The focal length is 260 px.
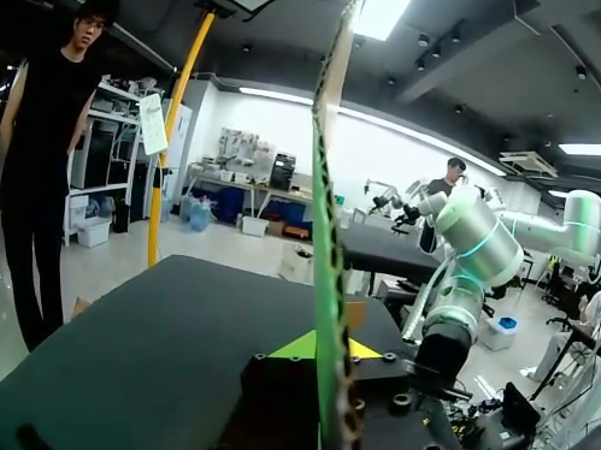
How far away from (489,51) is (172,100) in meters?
2.85

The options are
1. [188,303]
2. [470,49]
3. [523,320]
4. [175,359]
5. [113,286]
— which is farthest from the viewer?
[523,320]

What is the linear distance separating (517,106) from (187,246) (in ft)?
17.67

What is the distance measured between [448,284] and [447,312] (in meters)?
0.08

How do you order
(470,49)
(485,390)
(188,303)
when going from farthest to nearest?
(470,49) > (485,390) > (188,303)

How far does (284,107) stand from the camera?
462.4cm

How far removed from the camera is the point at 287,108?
4622 millimetres

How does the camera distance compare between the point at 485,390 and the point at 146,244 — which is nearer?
the point at 485,390

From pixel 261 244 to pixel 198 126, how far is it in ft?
8.35

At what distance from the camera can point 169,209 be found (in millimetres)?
3785

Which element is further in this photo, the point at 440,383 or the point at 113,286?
the point at 113,286

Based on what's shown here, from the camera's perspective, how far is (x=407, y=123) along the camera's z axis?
4163mm

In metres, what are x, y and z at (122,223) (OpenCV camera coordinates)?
(-2.336, -0.061, 2.729)

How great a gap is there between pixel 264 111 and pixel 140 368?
502.9 centimetres

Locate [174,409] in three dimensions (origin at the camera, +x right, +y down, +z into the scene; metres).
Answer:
(-0.172, 0.231, 0.233)

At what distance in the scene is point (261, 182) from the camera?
14.697ft

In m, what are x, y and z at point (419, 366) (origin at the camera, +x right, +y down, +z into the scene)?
(0.158, 0.192, 0.278)

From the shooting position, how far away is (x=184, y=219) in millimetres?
3743

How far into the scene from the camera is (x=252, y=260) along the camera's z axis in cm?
298.2

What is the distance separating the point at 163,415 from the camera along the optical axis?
216 mm

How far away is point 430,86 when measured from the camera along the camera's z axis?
3042 mm

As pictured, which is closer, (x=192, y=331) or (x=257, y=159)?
(x=192, y=331)

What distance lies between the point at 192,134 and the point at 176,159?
21.54 inches
